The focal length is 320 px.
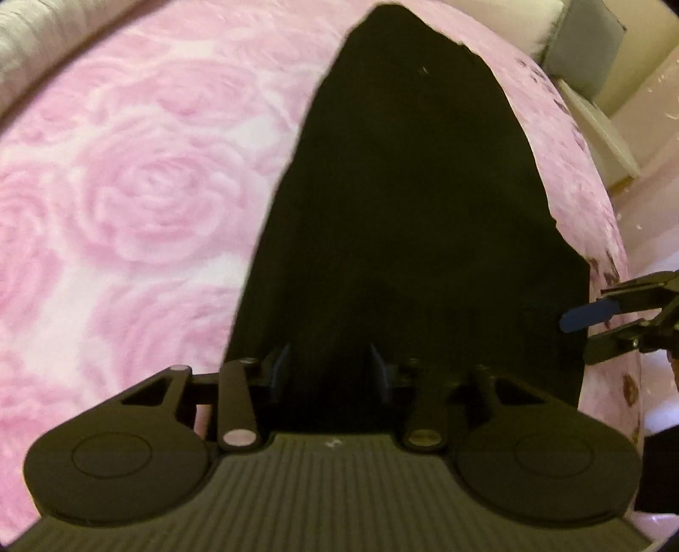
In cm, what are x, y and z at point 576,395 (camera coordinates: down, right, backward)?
(8.6, 17.4, -17.3)

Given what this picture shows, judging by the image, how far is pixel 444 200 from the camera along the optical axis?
0.190 metres

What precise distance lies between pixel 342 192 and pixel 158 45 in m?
0.234

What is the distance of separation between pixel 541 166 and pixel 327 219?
0.263 metres

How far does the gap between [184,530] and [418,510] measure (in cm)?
3.9

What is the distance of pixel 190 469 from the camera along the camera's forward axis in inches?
1.88

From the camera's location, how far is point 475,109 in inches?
9.88

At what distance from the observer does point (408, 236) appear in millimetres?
172

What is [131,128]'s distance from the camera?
155 mm

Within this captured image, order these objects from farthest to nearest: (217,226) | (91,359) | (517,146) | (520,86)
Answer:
(520,86) > (517,146) > (217,226) > (91,359)

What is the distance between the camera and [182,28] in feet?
0.687

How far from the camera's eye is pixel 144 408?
0.206ft

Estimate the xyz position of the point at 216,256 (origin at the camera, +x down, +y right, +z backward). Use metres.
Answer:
(-0.011, -0.060, -0.146)

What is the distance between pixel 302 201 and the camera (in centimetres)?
16.6

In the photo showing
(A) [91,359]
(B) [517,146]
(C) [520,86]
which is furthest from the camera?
(C) [520,86]

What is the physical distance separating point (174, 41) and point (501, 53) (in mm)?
566

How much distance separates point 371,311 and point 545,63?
2.799 feet

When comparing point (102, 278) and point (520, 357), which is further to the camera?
point (520, 357)

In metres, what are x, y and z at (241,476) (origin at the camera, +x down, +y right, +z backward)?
(0.037, -0.018, -0.048)

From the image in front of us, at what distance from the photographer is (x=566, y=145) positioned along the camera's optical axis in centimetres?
33.7

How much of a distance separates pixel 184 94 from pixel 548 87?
2.140 ft

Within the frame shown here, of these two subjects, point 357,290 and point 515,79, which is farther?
point 515,79

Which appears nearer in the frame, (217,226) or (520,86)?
(217,226)
